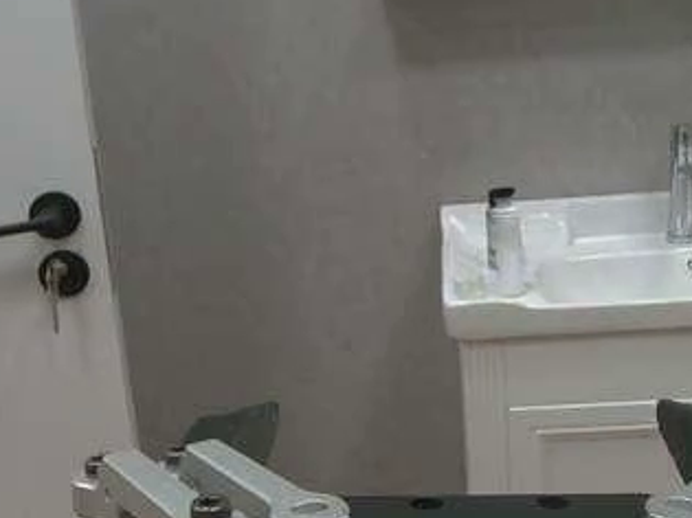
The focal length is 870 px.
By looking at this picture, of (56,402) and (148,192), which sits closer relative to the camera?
(56,402)

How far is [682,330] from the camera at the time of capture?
1.005 metres

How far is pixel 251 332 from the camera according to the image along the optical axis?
1.524m

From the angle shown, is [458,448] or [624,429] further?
[458,448]

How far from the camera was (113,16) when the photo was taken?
55.43 inches

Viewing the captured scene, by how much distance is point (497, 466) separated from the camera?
1078mm

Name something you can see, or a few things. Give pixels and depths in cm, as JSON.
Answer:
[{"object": "chrome tap", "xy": [686, 183], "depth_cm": 131.6}]

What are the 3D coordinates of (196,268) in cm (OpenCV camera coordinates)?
(-25.0, 1.6, 150.3)

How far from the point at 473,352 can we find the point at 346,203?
48.5cm

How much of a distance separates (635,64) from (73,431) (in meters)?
0.982

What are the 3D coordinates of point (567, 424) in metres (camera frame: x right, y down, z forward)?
(0.273, 0.203, 1.051)

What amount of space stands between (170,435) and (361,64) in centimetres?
73.4

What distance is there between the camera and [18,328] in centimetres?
102.7

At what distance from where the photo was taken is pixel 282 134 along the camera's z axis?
1.433 metres

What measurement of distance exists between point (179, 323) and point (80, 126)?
62.4 centimetres

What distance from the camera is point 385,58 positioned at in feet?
4.548

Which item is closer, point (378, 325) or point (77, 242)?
point (77, 242)

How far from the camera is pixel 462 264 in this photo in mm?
1189
